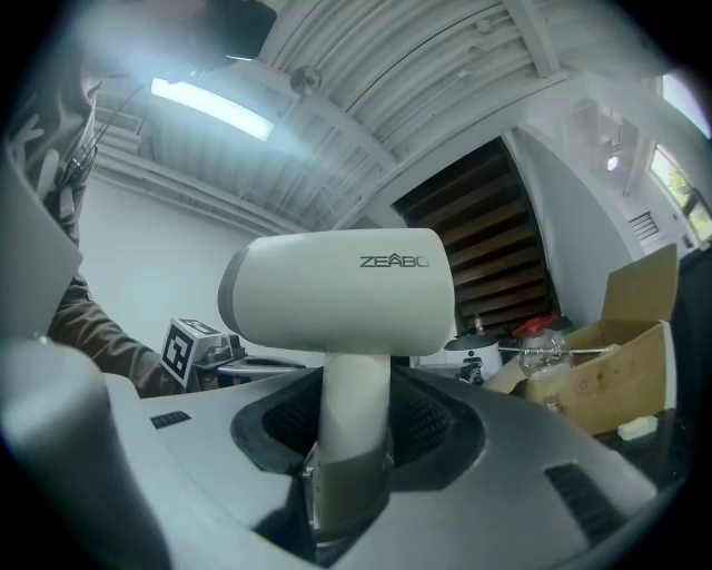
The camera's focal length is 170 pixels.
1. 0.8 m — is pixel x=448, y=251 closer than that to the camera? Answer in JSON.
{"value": false}
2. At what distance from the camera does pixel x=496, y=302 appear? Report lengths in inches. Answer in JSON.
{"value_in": 73.1}
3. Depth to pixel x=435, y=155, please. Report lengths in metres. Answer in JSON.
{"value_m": 1.128}
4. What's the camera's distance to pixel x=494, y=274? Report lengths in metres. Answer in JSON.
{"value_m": 1.736}
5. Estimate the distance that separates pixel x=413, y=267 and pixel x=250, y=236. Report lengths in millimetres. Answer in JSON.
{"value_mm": 2399}
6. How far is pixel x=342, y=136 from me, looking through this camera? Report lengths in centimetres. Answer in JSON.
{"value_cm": 120.8}
